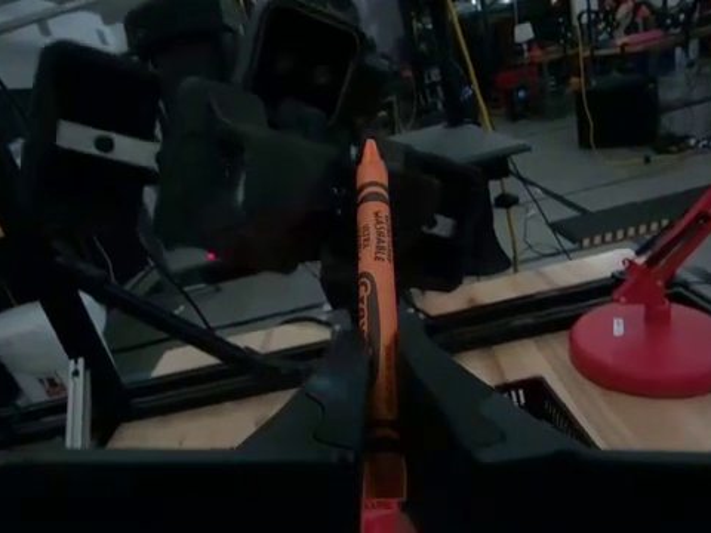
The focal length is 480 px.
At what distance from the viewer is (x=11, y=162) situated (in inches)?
19.90

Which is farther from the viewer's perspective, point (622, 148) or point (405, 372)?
point (622, 148)

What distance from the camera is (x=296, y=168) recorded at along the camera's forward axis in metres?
0.135

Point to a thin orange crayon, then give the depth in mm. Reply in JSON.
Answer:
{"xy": [371, 289], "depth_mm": 106}

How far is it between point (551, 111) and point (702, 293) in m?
5.258

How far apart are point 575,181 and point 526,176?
0.498m

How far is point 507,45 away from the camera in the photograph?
16.741 feet

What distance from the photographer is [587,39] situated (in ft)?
14.835

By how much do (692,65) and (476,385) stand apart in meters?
5.131

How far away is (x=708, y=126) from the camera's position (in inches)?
156.04

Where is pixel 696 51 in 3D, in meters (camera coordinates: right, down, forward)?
(2.803, -1.773, 4.057)

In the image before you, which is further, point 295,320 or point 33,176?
point 295,320

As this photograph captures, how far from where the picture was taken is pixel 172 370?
70.9cm

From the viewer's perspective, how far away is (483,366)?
22.22 inches

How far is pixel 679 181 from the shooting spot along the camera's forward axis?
3.309 meters

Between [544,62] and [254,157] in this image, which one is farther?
[544,62]

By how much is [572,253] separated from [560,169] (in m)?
1.754

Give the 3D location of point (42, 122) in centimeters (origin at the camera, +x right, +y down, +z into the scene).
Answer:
(-10.5, -4.8, 15.5)
